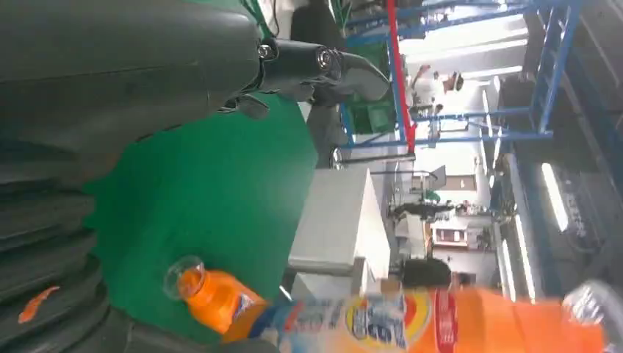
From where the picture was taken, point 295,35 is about 840 mm away.
